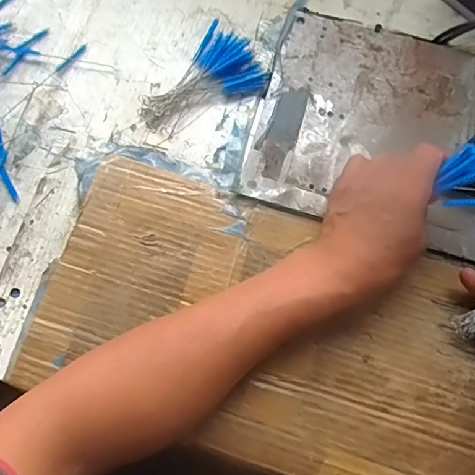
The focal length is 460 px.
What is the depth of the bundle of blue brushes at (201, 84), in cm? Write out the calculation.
Edges: (236, 34), (152, 130)
Actual span ≈ 12.9 cm
Apparent span = √((236 − 152)² + (130 − 34)²) = 128 px
Distance from the camera = focal length × actual span / apparent span = 460 × 12.9 / 128 = 46.4 cm
